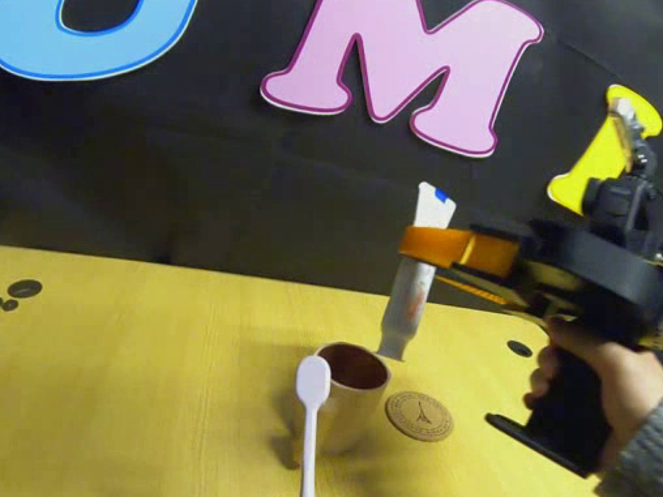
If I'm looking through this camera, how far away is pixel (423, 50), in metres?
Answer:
0.49 m.
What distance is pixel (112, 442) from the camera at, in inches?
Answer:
12 in.
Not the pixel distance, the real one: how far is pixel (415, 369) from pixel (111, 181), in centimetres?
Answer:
52 cm.
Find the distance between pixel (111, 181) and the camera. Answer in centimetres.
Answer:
52 cm.
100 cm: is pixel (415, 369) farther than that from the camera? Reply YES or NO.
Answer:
NO.
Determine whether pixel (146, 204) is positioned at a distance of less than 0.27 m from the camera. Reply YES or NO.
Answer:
NO.
